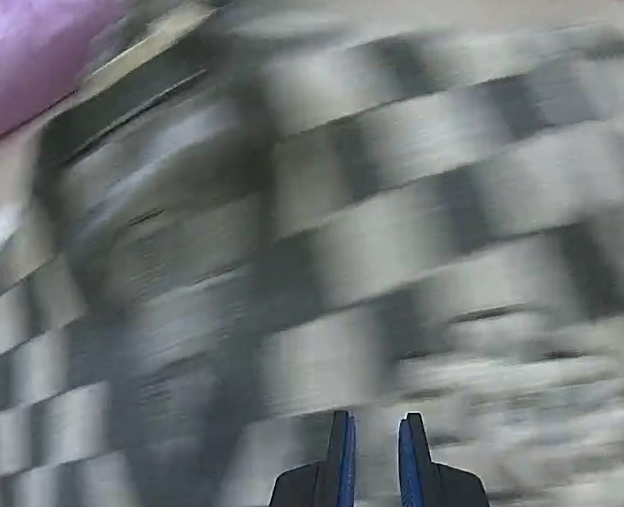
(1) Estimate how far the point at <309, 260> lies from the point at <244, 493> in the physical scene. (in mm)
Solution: Just about 99 mm.
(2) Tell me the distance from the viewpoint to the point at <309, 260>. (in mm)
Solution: The camera is 216 mm from the point at <309, 260>.
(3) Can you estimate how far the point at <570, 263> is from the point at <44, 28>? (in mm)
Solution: I get 535 mm.
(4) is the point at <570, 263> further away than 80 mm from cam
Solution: Yes.
